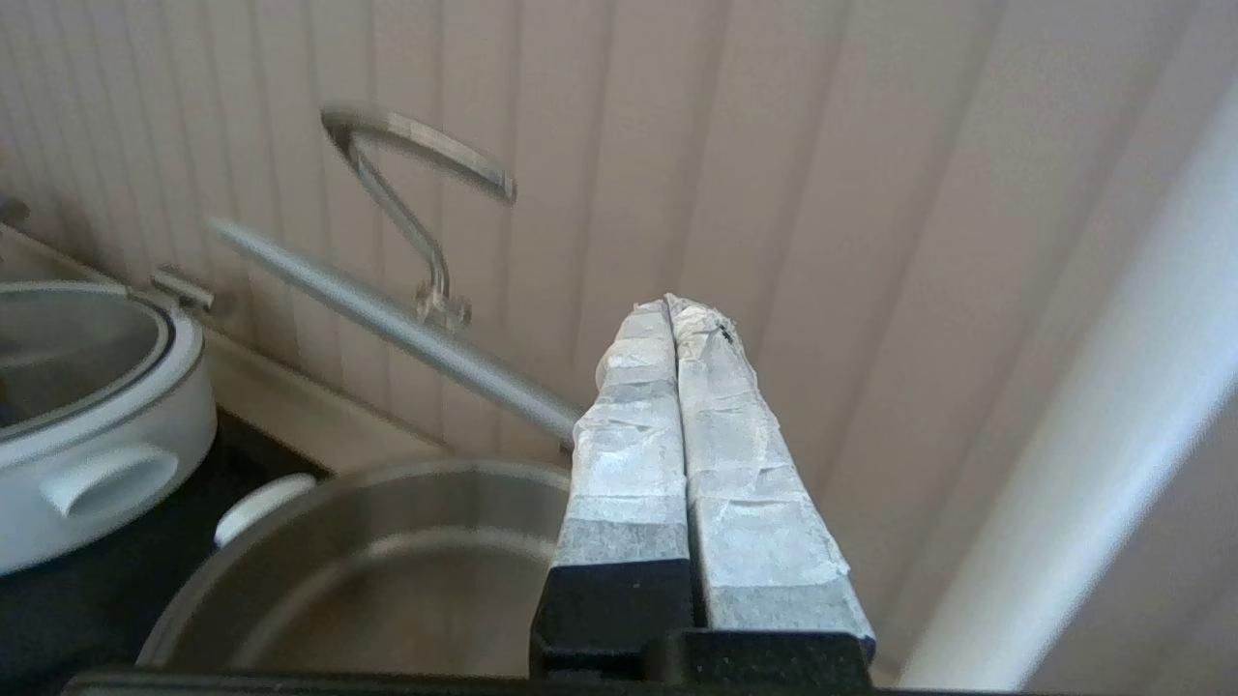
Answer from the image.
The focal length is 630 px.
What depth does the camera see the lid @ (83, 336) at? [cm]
approximately 64.2cm
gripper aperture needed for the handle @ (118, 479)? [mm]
approximately 51mm
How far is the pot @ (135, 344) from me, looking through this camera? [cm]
approximately 61.2cm
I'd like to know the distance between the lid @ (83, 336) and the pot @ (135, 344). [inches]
approximately 3.3in
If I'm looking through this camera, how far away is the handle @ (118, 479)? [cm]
approximately 50.4cm
